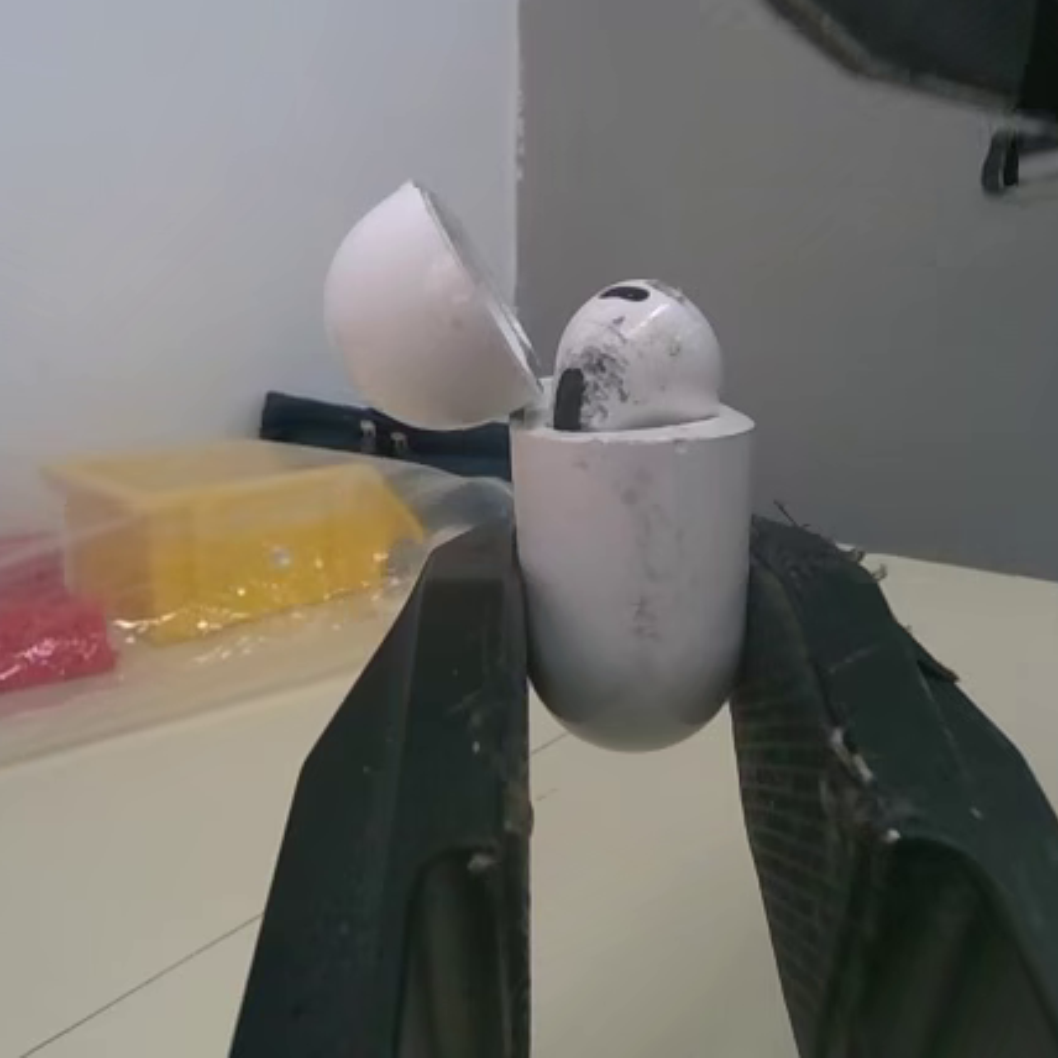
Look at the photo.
real length of the lid at (433, 352): 0.02 m.
the lid at (433, 352) camera range: 0.08 m.
